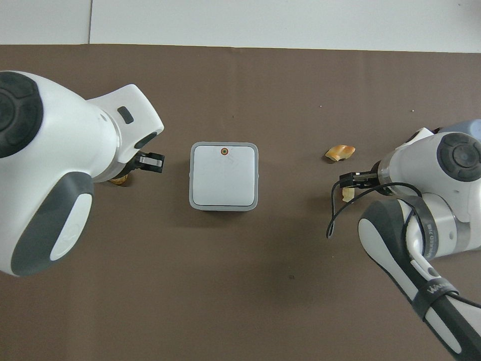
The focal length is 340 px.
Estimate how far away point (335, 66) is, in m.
0.929
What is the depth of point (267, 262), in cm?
85.2
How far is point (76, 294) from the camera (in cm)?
82.5
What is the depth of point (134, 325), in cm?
82.5
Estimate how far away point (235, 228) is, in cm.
86.1
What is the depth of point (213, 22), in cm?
93.9
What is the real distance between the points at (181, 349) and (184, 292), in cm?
13.0
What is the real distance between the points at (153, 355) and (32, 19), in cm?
93.5
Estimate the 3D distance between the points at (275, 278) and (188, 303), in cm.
22.2
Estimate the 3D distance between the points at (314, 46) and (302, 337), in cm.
74.9
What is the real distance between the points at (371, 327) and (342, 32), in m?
0.769
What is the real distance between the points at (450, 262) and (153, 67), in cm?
91.3
